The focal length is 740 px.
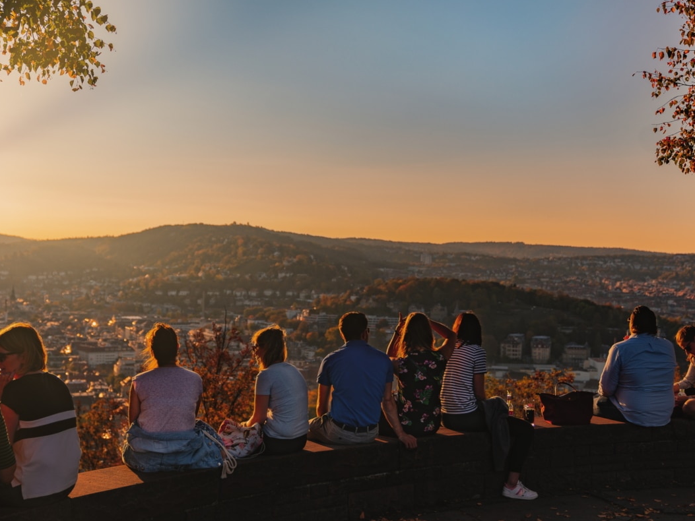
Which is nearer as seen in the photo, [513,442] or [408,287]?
[513,442]

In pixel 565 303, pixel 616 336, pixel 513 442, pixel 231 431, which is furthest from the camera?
pixel 565 303

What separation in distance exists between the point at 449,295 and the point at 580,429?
5793cm

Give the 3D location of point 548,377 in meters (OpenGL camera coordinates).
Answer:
(5.56, -3.25, -20.72)

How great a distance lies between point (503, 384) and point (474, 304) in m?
36.4

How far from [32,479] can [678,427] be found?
536 centimetres

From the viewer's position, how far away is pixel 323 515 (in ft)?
16.2

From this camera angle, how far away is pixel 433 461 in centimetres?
555

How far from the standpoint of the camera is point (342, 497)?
5050 mm

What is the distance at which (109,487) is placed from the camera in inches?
157

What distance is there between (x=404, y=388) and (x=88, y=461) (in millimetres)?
14862

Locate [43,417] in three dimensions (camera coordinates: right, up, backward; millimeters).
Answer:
(-1551, -799, -3711)

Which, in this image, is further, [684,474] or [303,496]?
[684,474]

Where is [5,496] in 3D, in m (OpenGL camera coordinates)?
(-1.71, -1.18, -3.63)

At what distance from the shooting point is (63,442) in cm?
378

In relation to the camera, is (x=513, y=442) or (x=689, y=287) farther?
(x=689, y=287)

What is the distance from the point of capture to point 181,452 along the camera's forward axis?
4346 mm

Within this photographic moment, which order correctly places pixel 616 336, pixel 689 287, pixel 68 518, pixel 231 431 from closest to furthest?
pixel 68 518
pixel 231 431
pixel 616 336
pixel 689 287

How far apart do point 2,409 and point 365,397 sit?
2430 millimetres

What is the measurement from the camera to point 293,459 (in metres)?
4.83

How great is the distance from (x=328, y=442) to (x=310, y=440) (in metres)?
0.14

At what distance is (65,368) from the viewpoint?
1996 inches

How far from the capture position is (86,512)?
3847 millimetres
